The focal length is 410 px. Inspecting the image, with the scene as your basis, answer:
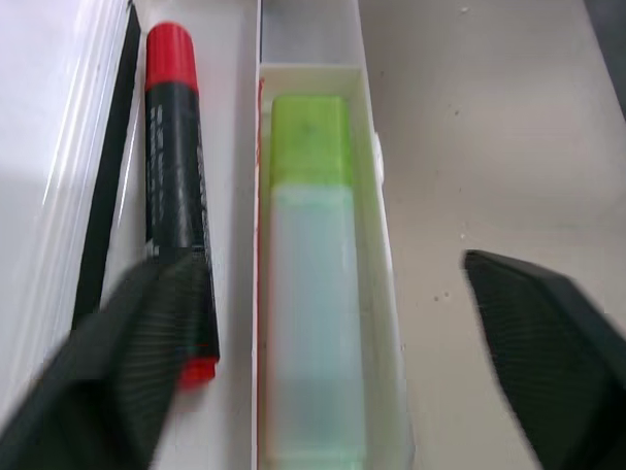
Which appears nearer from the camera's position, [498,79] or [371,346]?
[371,346]

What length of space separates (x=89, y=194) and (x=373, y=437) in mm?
108

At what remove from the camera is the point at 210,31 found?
0.519 ft

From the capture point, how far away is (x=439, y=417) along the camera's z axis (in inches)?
4.40

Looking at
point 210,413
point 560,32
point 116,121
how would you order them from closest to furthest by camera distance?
point 210,413 < point 116,121 < point 560,32

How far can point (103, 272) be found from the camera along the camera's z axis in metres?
0.119

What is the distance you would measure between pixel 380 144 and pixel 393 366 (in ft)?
0.249

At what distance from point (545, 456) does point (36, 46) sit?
0.540 feet

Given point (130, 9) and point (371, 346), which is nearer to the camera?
point (371, 346)

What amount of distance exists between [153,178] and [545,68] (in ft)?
0.510

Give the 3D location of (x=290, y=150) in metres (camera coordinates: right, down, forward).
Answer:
(-0.007, -0.026, 0.125)

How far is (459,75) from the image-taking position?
15.9 centimetres

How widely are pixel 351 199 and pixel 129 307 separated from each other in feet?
0.241

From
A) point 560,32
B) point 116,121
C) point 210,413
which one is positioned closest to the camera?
point 210,413

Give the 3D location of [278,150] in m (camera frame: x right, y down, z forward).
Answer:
(-0.011, -0.026, 0.126)

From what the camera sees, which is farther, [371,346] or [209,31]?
[209,31]

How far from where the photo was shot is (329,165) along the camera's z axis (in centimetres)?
12.4

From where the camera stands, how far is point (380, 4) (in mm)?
170

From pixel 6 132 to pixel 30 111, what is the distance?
11 mm

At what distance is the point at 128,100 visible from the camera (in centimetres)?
14.2

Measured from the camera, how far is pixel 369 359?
114 mm

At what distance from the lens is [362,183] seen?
13.3cm

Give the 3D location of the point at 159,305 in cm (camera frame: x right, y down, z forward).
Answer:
(-2.8, 1.3, 7.2)
